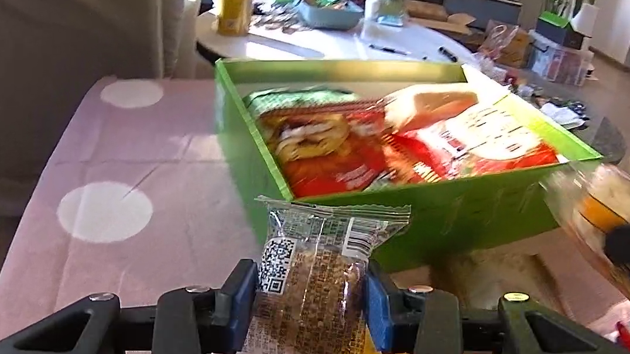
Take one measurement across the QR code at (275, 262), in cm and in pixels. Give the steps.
Physical size ~ 1.9 cm
Edge pixels: (268, 293), (282, 237)
Apparent size = sqrt((282 - 268)**2 + (293 - 237)**2) = 58 px
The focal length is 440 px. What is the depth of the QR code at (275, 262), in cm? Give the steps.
Depth = focal length * physical size / apparent size = 440 * 1.9 / 58 = 14.4 cm
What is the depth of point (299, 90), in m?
0.367
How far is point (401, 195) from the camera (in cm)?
23.4
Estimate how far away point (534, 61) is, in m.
2.591
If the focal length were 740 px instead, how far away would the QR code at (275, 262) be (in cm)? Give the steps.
Depth = focal length * physical size / apparent size = 740 * 1.9 / 58 = 24.2 cm
